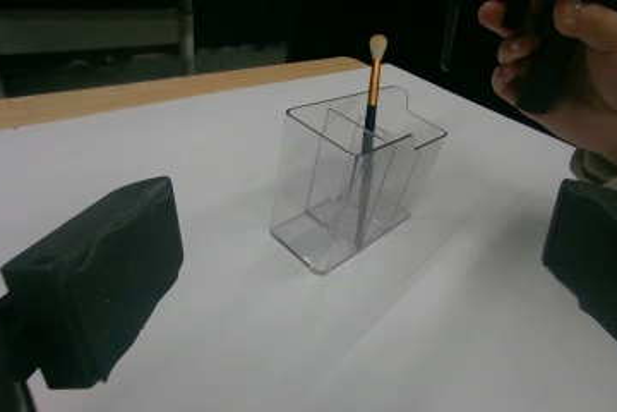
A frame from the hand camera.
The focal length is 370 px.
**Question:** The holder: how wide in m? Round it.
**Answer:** about 0.16 m

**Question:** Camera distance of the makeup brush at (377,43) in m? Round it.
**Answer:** about 0.28 m

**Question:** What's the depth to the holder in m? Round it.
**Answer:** about 0.22 m

